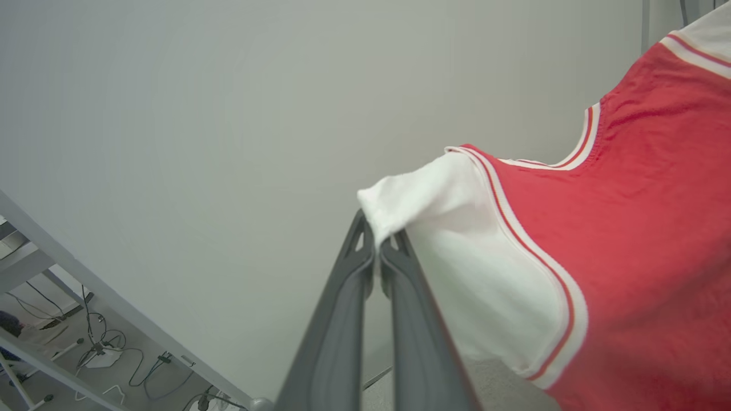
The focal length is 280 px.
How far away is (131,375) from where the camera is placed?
4.059 ft

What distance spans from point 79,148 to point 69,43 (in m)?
0.131

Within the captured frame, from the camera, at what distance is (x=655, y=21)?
23.16 inches

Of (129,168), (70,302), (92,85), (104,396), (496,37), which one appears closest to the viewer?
(92,85)

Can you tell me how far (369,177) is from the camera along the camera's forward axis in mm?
500

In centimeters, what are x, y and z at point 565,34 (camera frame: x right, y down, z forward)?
(38.8, -31.3, 52.4)

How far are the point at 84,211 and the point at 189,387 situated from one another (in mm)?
1035

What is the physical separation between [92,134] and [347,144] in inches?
13.82

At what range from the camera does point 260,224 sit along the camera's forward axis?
47.0 centimetres

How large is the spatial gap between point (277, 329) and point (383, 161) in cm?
39.3

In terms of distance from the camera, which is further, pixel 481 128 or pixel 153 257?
pixel 481 128

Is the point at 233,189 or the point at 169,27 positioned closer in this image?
the point at 169,27

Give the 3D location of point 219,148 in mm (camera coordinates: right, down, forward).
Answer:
(-216, -70, 410)

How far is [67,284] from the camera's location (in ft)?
5.547

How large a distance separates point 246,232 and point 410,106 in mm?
352

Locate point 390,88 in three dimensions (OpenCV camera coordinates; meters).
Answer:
(0.043, -0.177, 0.459)

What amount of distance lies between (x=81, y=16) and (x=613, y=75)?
938mm

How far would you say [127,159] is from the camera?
37.7 cm

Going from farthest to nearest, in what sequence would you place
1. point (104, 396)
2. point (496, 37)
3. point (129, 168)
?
1. point (104, 396)
2. point (496, 37)
3. point (129, 168)

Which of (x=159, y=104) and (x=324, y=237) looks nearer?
(x=159, y=104)

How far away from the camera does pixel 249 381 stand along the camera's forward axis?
0.581 m

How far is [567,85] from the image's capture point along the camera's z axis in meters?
0.567

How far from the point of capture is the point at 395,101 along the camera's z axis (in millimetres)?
468
